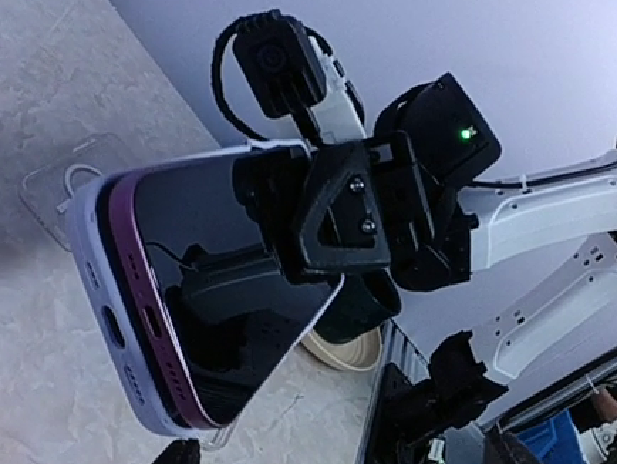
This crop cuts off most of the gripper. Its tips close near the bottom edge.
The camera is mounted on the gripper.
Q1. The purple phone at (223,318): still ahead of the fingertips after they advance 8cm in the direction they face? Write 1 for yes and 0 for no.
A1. 0

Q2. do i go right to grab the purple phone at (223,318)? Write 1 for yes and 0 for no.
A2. 0

